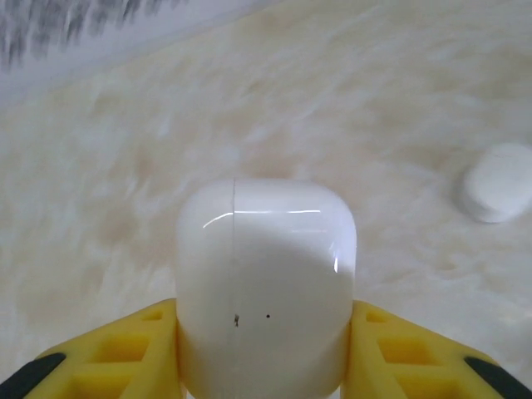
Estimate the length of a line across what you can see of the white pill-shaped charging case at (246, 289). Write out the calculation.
True size ~ 4.1 cm
Edges: (176, 289), (352, 289)
Apparent size = 352 - 176 = 176 px
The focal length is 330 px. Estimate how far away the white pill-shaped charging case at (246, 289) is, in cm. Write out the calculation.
Distance from the camera = focal length * true size / apparent size = 330 * 4.1 / 176 = 7.7 cm
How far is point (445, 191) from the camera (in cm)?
24.3
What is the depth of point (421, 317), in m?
0.208
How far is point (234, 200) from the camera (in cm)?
7.3
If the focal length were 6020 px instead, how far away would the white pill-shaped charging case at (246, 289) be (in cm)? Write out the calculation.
Distance from the camera = focal length * true size / apparent size = 6020 * 4.1 / 176 = 140.2 cm
